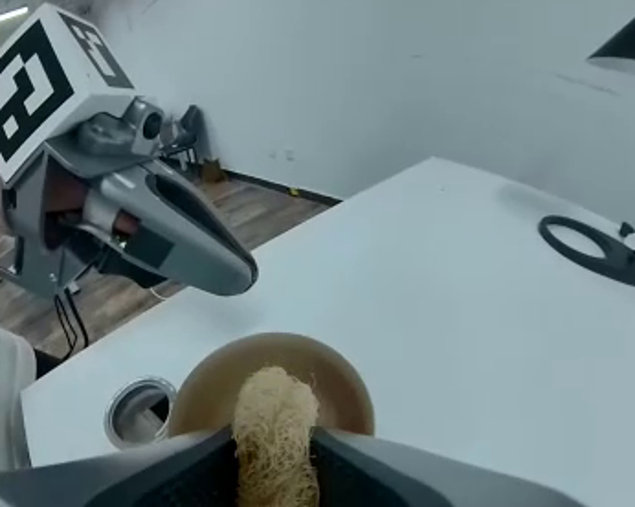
Q: Tell me the distance between the camera and the brown round wooden bowl at column 340, row 381.
A: 6.4 inches.
Q: I'd like the distance from the camera to the white table at column 505, row 329.
A: 9.6 inches.
Q: How far away from the viewer does the surface at column 140, row 123 sit?
A: 5.6 inches.
Q: Range to the small round metal cup at column 140, row 414?
A: 6.7 inches.
Q: Compute the depth of the surface at column 70, row 245 in camera coordinates.
A: 5.0 inches.
Q: The surface at column 197, row 250 vs the surface at column 362, row 61: is the first one nearer the camera? Yes or no?
A: Yes.
Q: Say whether the surface at column 270, row 105 sits closer to the lens than the surface at column 55, row 254 does. Yes or no?
A: No.
